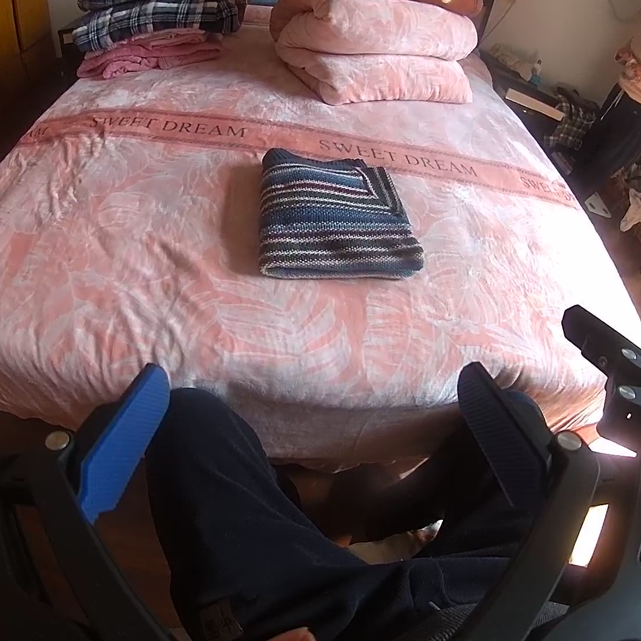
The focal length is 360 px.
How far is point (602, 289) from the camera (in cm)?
68.3
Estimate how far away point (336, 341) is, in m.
0.491
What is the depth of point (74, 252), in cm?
50.4
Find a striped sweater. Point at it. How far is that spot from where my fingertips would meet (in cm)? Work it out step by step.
Where the fingertips would meet: pixel (312, 363), depth ≈ 13.1 cm
Striped sweater: pixel (338, 217), depth ≈ 55.5 cm
Ahead = object depth - fingertip depth = 55.5 - 13.1 = 42.4 cm
Right of the fingertips ≈ 3.9 cm
Down from the fingertips ≈ -11.7 cm
Total distance = √(ahead² + right² + down²) = √(42.4² + 3.9² + (-11.7)²) = 44.2 cm
